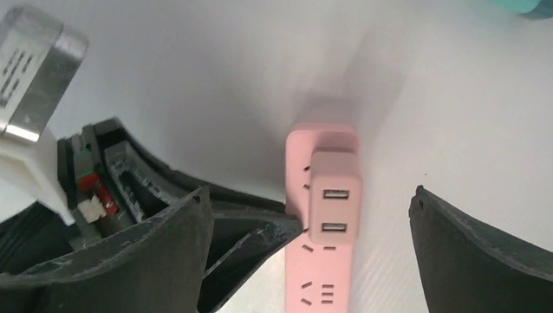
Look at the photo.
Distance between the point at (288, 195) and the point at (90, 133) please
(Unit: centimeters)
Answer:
11.2 centimeters
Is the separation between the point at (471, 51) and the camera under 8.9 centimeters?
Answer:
no
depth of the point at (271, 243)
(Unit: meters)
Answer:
0.219 meters
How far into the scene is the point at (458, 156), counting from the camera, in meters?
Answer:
0.243 meters
